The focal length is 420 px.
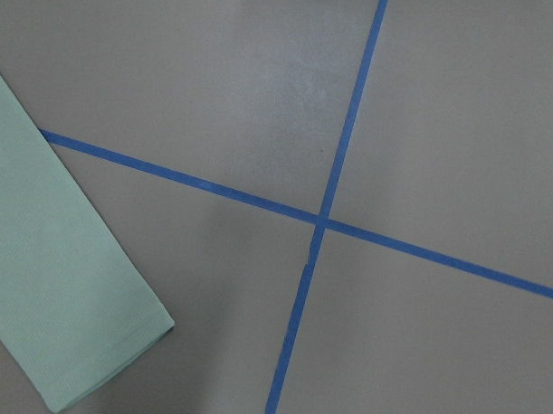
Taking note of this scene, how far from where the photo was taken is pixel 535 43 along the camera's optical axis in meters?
0.483

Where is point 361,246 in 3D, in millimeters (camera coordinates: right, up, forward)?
(84, -39, 415)

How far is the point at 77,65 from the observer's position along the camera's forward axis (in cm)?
42.8

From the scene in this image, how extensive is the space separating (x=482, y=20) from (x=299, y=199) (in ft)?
1.012

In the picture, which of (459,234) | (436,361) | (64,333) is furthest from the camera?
(459,234)

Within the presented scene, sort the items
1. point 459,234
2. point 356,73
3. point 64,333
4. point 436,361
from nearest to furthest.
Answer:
point 64,333 < point 436,361 < point 459,234 < point 356,73

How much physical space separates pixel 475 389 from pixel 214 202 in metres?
0.306

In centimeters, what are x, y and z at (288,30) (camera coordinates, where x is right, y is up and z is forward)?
(1.3, 19.5, 45.9)

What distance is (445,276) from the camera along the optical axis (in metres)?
0.416

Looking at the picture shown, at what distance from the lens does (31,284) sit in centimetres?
38.0

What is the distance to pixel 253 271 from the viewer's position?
0.400 meters

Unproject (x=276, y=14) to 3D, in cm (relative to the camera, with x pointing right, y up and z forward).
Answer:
(0.0, 21.4, 46.1)

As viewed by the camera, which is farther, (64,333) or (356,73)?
(356,73)

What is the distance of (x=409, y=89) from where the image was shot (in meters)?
0.456

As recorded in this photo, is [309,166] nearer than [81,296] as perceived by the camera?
No

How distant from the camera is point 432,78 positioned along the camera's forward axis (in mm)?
461

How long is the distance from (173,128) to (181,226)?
101 mm

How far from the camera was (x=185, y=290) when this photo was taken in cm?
39.2

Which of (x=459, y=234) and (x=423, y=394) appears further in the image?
(x=459, y=234)

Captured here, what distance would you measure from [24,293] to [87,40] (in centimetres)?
26.1

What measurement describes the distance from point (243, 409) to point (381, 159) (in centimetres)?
27.6

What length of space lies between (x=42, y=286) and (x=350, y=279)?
287mm

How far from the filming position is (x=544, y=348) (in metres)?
0.410
